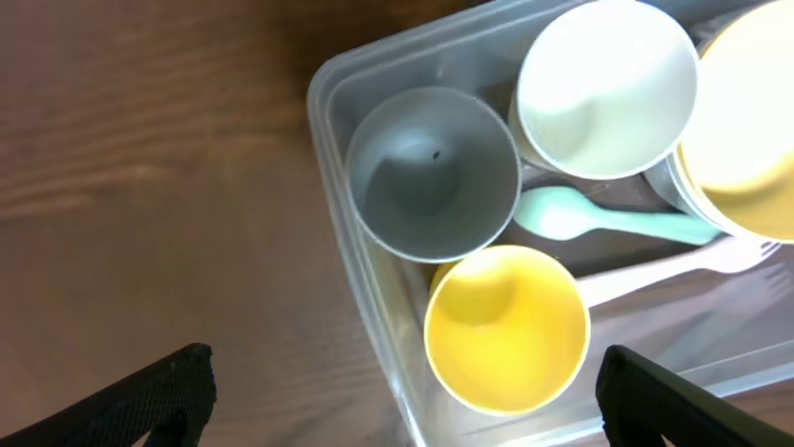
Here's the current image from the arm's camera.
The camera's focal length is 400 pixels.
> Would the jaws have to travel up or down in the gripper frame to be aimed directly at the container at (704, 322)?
Down
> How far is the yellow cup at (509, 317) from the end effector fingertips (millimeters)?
129 millimeters
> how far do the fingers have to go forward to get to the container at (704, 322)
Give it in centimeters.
14 centimeters
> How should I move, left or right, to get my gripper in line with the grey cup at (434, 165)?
Right
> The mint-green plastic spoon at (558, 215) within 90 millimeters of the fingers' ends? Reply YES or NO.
NO
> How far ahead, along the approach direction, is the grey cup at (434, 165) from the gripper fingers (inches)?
6 inches
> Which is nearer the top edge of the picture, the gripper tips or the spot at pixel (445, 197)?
The spot at pixel (445, 197)
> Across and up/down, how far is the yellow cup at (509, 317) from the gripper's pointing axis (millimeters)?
Right 57 millimeters; down 64 millimeters
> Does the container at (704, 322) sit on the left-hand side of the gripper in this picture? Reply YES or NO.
NO
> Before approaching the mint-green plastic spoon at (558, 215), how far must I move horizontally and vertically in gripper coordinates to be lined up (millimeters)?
Right 99 millimeters; down 34 millimeters
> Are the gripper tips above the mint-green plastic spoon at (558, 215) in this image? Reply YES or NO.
NO
